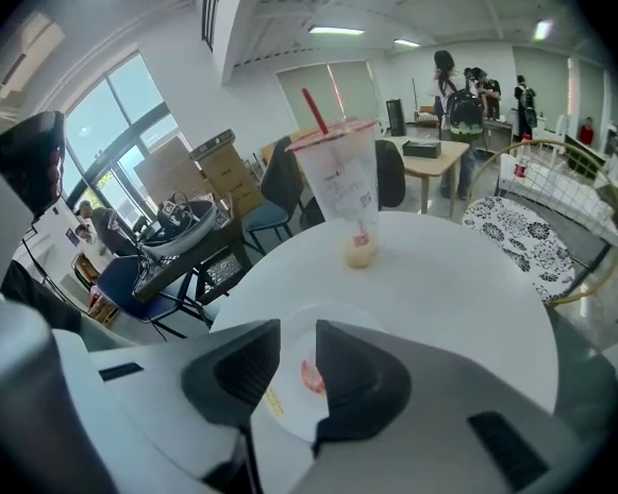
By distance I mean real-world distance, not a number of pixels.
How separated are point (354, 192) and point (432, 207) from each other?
190.8cm

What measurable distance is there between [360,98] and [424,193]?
4.84 meters

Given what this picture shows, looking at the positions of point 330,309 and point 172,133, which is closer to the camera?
point 330,309

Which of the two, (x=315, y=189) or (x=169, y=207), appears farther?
(x=169, y=207)

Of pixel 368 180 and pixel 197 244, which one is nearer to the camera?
pixel 368 180

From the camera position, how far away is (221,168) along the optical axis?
193.8 cm

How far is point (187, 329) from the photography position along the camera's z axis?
120.6cm

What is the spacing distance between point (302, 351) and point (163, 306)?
40.66 inches

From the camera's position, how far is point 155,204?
1.60 meters

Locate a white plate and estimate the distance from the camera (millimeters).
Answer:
(296, 350), 177 millimeters

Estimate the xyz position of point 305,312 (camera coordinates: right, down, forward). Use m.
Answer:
(-0.004, 0.086, 0.199)

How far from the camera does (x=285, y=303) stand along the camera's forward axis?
0.23m

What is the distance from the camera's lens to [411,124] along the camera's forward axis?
3.93 meters

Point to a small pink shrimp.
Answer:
(310, 377)

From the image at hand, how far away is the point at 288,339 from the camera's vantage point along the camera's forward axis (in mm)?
187

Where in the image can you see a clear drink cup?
(339, 188)

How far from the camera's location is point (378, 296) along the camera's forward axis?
0.19 m

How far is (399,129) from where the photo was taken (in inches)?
133.51

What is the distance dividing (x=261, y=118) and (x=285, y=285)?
3942mm

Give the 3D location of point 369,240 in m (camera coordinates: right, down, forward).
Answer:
(0.074, -0.008, 0.187)
